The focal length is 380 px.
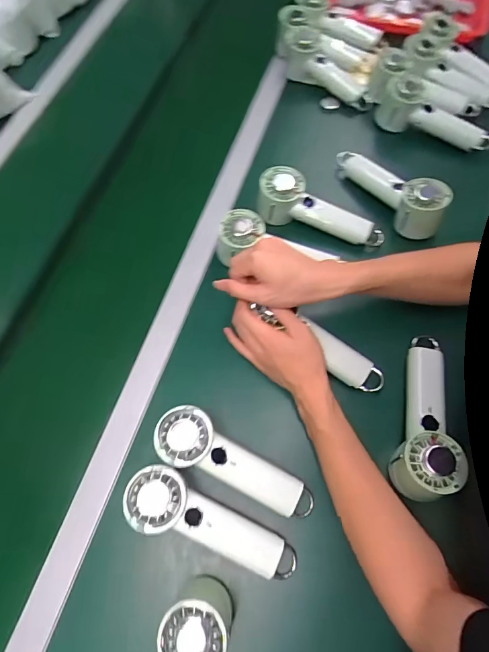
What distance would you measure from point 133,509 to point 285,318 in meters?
0.264

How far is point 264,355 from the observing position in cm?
45.4

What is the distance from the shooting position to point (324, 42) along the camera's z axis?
72.8 cm

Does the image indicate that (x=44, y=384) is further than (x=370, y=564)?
Yes

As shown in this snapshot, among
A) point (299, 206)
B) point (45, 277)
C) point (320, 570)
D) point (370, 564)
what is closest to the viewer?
point (370, 564)

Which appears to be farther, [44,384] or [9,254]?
[44,384]

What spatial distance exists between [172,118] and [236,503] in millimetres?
1405

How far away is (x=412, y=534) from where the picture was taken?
377mm

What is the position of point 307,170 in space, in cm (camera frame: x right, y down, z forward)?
(12.2, -30.2, 73.1)

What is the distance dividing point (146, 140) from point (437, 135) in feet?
3.867

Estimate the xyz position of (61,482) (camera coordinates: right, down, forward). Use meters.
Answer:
(-0.330, 0.281, 0.678)

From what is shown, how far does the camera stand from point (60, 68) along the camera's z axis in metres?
1.008

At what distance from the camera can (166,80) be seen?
122.5 cm

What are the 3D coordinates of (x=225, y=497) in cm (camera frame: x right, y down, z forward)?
(-2.3, 20.8, 45.6)

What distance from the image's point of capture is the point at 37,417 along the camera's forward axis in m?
0.680

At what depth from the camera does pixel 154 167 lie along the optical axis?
1.624m

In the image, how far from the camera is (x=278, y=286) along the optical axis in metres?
0.426

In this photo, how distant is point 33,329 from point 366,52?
81.8 cm

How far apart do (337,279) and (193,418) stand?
229 millimetres

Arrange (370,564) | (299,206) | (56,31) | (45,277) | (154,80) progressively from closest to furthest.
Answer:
(370,564) < (299,206) < (45,277) < (56,31) < (154,80)

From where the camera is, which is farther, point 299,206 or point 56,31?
point 56,31

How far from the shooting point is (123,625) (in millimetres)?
585

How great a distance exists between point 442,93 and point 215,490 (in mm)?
744
